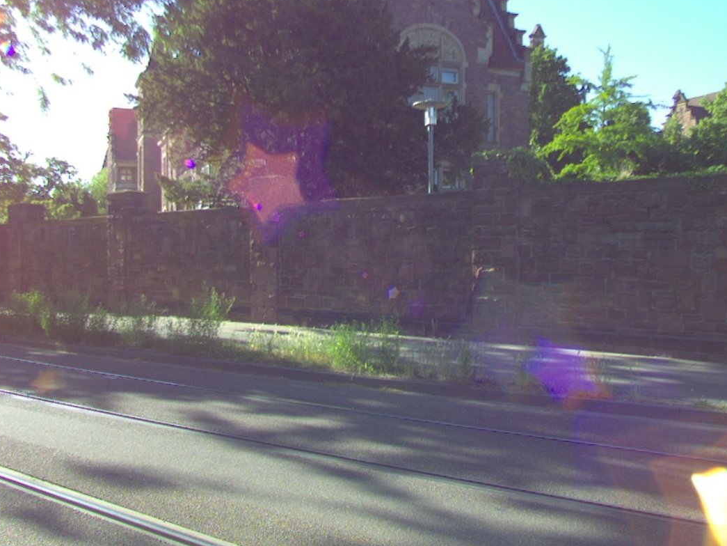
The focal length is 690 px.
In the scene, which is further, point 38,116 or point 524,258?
point 38,116

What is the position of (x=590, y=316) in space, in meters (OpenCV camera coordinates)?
(3.14, 0.58, 9.90)

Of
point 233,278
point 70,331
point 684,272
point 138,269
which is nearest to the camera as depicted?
point 684,272

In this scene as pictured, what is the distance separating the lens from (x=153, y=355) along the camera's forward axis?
991 cm

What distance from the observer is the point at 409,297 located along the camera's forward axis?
11.5 metres

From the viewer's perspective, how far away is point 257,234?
13403 mm

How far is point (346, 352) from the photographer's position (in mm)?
8817

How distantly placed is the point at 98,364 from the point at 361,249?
4.70 metres

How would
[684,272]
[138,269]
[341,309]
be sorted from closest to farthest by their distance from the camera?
[684,272]
[341,309]
[138,269]

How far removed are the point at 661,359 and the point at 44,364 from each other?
28.1 ft

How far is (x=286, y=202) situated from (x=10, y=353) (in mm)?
5473

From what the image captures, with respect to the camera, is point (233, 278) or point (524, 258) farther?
point (233, 278)

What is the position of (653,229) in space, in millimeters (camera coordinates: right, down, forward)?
(3817, -568, 9382)

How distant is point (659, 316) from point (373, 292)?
4.52m

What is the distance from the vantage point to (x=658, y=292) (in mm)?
9377

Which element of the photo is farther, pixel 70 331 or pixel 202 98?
pixel 202 98

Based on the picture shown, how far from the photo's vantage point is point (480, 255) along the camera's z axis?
420 inches

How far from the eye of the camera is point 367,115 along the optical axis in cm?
1683

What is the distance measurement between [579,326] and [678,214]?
6.44 feet

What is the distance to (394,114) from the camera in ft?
57.3

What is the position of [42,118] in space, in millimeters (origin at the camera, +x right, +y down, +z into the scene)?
(-9185, -4274, 19190)

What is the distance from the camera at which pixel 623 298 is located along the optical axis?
31.4 feet

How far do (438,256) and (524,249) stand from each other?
1.45 metres
